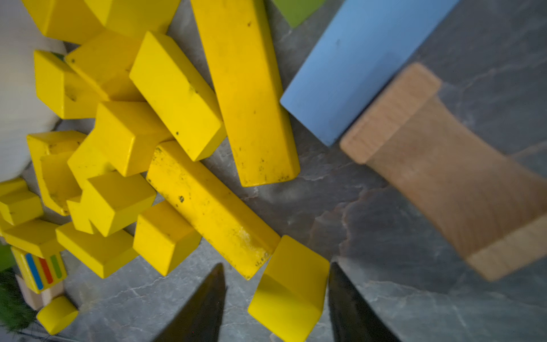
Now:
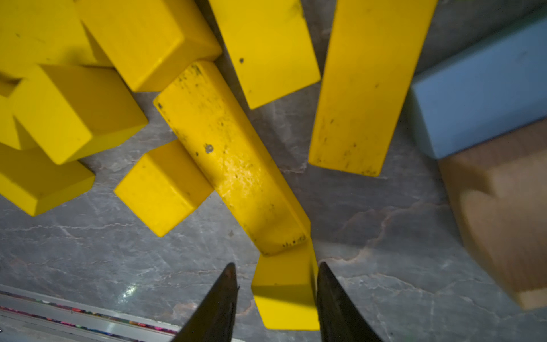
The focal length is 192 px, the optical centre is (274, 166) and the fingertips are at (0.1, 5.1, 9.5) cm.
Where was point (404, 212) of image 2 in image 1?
[356, 205]
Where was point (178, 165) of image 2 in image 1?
[163, 217]
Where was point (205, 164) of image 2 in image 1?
[183, 211]
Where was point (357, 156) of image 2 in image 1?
[269, 168]
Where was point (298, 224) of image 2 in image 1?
[258, 242]
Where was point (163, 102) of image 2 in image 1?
[150, 177]
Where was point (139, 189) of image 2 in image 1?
[143, 241]
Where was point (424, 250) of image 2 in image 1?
[402, 241]
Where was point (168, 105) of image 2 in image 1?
[153, 178]
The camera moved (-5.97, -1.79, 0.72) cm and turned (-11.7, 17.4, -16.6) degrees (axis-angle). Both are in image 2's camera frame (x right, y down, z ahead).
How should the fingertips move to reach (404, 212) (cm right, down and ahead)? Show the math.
Match in image 1: (356, 205)
Lens distortion: small
Without the rotation = (356, 205) rotated by (11.7, -17.4, 16.6) degrees = (285, 176)
Shift in x = 285 − 404 = -119 px
Pixels from centre = 285 − 274 = 11 px
Depth = (focal length × move right − pixels from centre × move ahead) ÷ shift = (192 × (-5.97) − 11 × 0.72) ÷ (-119) = (-1146.24 − 7.92) ÷ (-119) = -1154.16 ÷ (-119) = 9.7 cm
Right of the camera = (x − centre x) × depth ÷ focal length = (404 − 274) × 9.7 ÷ 192 = 6.6 cm
Down from the camera = (y − centre y) × depth ÷ focal length = (212 − 166) × 9.7 ÷ 192 = 2.3 cm
From the fingertips = (right, down, depth) − fingertips = (6.6, 2.3, 9.7) − (0.1, 5.1, 9.5) = (6.5, -2.8, 0.2) cm
Between the fingers? no
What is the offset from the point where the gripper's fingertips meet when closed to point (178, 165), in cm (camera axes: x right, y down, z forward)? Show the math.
Match in image 1: (163, 217)
Lens distortion: small
Without the rotation = (163, 217) rotated by (11.7, -17.4, 16.6) degrees = (61, 133)
Shift in x = 61 − 178 = -117 px
Pixels from centre = 61 − 274 = -213 px
Depth = (focal length × move right − pixels from centre × move ahead) ÷ shift = (192 × (-5.97) − (-213) × 0.72) ÷ (-117) = (-1146.24 − (-153.36)) ÷ (-117) = -992.88 ÷ (-117) = 8.5 cm
Right of the camera = (x − centre x) × depth ÷ focal length = (178 − 274) × 8.5 ÷ 192 = -4.2 cm
Down from the camera = (y − centre y) × depth ÷ focal length = (165 − 166) × 8.5 ÷ 192 = 0.0 cm
From the fingertips = (right, down, depth) − fingertips = (-4.2, 0.0, 8.5) − (0.1, 5.1, 9.5) = (-4.3, -5.1, -1.0) cm
Between the fingers? no
